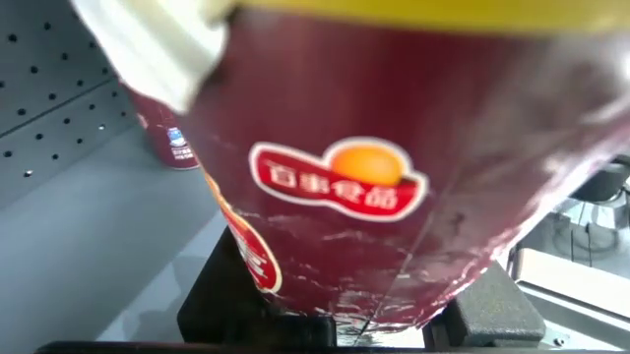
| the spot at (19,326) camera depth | 0.206 m |
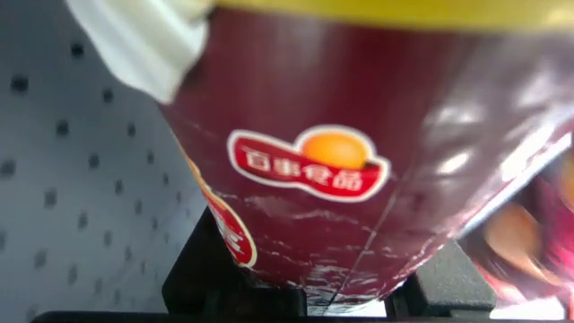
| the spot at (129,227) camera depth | 0.187 m |
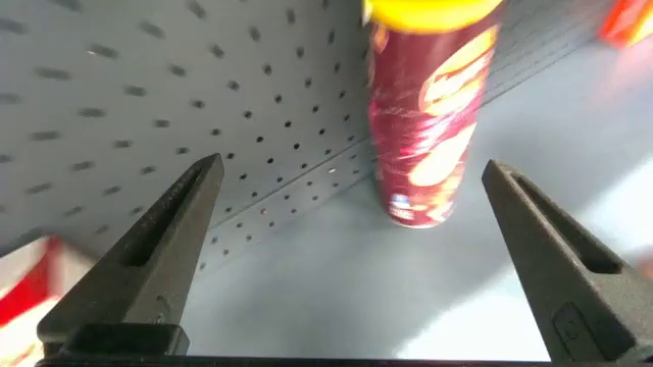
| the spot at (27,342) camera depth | 0.177 m |
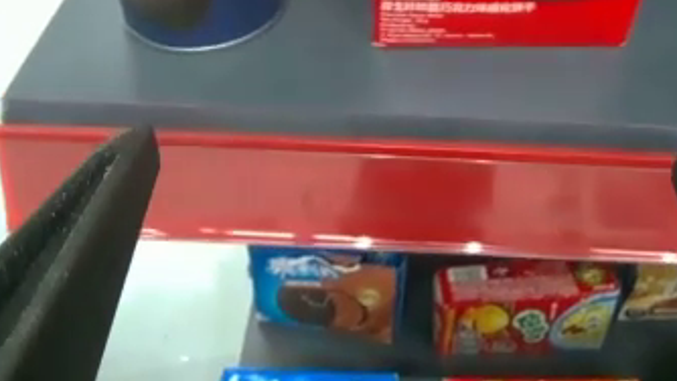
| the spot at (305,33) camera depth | 0.258 m |
